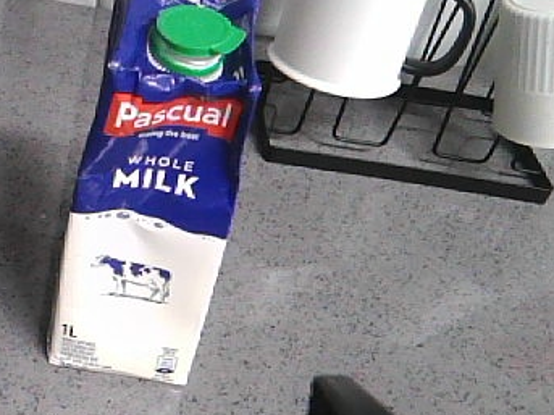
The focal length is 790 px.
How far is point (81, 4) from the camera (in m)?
0.735
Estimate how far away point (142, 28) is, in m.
0.316
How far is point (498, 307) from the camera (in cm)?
52.4
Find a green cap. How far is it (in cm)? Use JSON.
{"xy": [194, 36], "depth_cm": 30.7}
